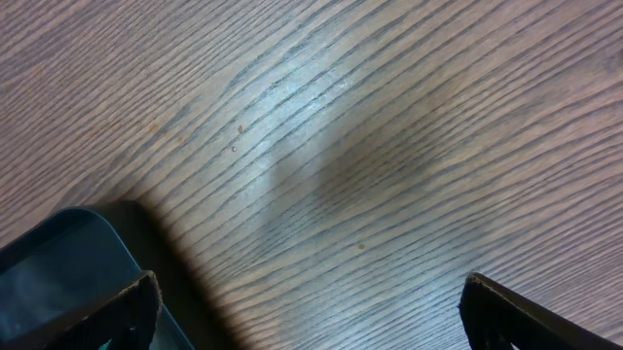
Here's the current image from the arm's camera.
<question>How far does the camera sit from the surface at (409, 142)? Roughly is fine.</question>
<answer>Approx. 20 centimeters.</answer>
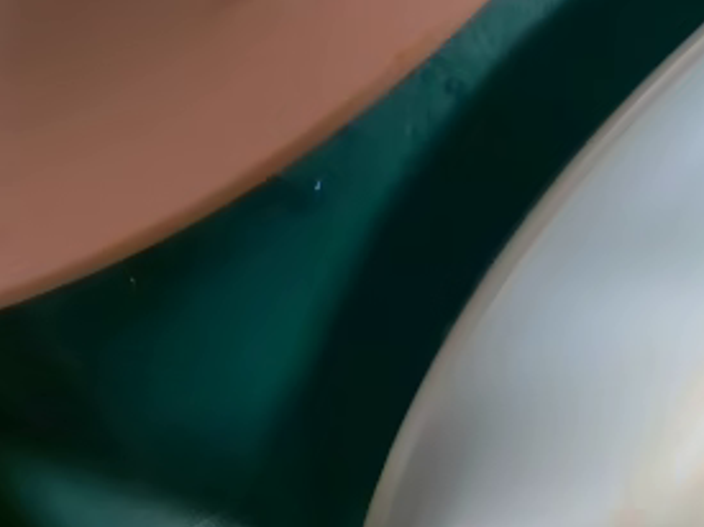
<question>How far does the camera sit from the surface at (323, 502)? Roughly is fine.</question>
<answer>Approx. 10 centimeters.</answer>
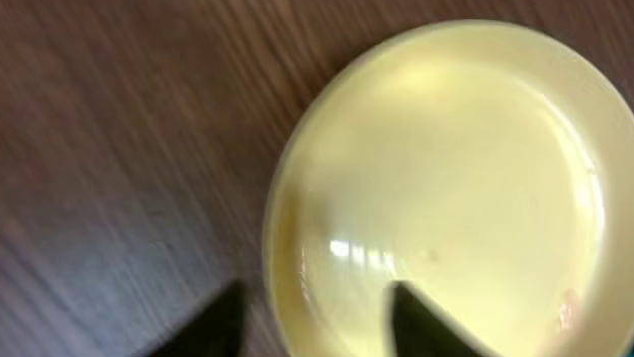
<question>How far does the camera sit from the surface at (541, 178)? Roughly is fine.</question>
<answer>Approx. 17 centimeters.</answer>
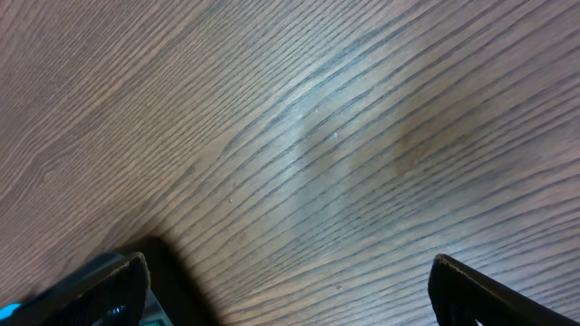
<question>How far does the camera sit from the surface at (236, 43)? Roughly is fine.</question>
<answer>Approx. 21 centimeters.</answer>
